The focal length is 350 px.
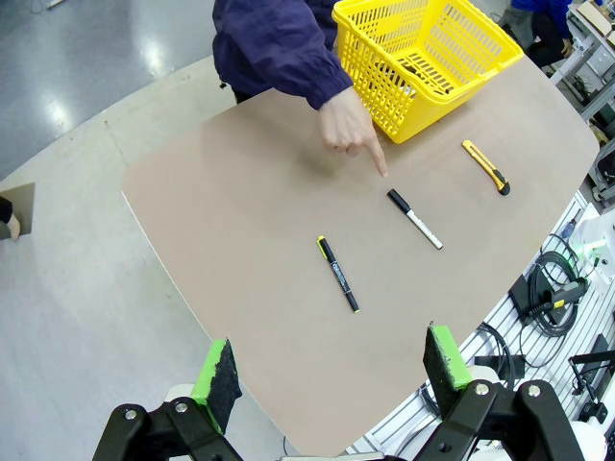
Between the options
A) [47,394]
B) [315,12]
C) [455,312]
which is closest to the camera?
[455,312]

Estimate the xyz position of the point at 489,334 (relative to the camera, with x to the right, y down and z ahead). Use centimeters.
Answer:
(41.4, 22.6, 68.9)

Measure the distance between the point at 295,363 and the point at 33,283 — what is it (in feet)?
4.748

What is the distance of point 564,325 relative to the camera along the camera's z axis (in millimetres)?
727

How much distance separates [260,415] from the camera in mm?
1230

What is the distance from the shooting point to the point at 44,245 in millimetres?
1304

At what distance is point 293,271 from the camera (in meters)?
0.542

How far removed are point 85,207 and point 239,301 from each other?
4.265 feet

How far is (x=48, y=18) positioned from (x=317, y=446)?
3220 mm

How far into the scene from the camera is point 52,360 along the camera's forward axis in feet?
3.786

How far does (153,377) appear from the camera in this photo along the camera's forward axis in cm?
122.3

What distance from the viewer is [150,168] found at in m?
0.564

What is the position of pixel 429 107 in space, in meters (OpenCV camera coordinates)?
(0.198, -0.206, 0.512)

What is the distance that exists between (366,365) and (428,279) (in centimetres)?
18.1

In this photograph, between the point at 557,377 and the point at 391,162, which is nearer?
the point at 391,162

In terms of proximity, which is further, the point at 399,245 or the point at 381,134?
the point at 381,134

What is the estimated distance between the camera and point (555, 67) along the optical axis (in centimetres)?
232.6

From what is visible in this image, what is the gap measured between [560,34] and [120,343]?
3132mm

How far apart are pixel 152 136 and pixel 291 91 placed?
4.376ft

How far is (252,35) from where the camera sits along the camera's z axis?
1.550 ft

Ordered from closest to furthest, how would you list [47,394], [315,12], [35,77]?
[315,12], [47,394], [35,77]

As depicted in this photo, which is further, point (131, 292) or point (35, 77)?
point (35, 77)

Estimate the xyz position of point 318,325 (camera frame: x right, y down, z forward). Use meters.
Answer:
(0.019, 0.138, 0.520)
